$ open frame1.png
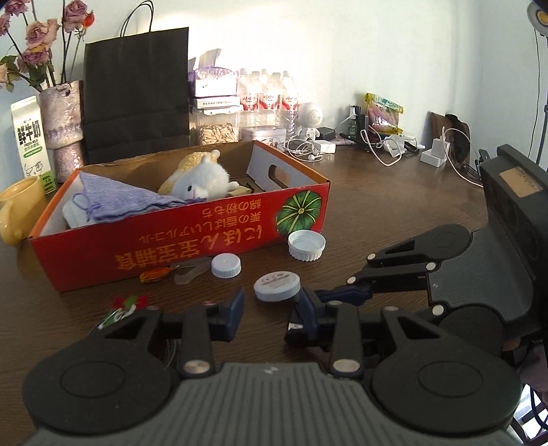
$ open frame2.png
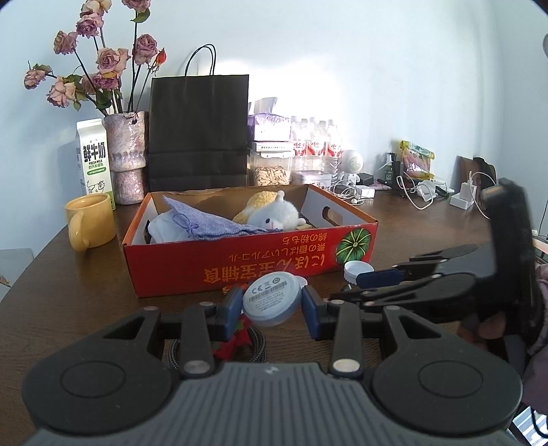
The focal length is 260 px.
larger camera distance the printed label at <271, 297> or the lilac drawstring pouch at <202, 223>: the lilac drawstring pouch
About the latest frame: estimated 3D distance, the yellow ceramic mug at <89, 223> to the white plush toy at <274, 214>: 0.312 metres
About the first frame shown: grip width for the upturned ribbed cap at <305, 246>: 0.041 metres
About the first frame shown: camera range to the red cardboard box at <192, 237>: 0.238 metres
